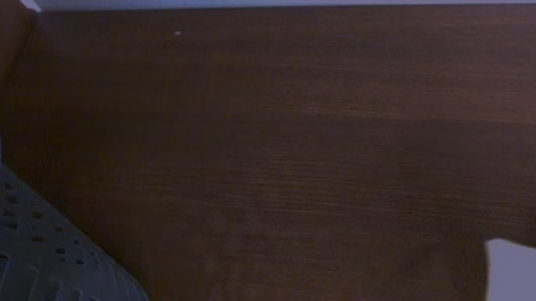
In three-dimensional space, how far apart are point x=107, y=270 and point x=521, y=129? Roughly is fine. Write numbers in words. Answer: Fifteen inches.
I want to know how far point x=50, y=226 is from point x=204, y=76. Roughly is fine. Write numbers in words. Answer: Thirteen inches.
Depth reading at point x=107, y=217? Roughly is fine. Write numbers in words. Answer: Twenty inches.
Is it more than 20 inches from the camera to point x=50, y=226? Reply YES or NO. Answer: NO.
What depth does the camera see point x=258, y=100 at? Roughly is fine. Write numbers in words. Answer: Twenty-one inches.
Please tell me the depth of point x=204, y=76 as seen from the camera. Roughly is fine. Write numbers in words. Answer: Twenty-three inches.
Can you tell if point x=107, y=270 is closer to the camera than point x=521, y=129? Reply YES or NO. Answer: YES.
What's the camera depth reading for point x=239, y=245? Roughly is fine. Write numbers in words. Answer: Eighteen inches.
